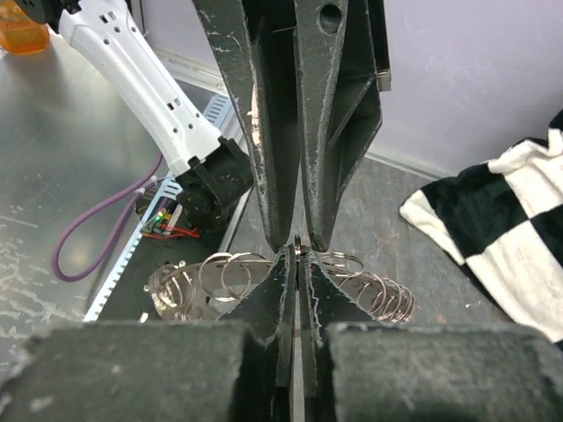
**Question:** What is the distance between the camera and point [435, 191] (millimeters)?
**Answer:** 653 mm.

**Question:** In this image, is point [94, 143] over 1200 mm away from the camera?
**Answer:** No.

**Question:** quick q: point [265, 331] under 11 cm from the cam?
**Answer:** Yes.

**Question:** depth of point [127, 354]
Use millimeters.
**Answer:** 33 mm.

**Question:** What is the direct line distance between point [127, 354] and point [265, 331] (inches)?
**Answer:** 1.7 in.

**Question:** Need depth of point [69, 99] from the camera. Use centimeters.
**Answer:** 63.3 cm.

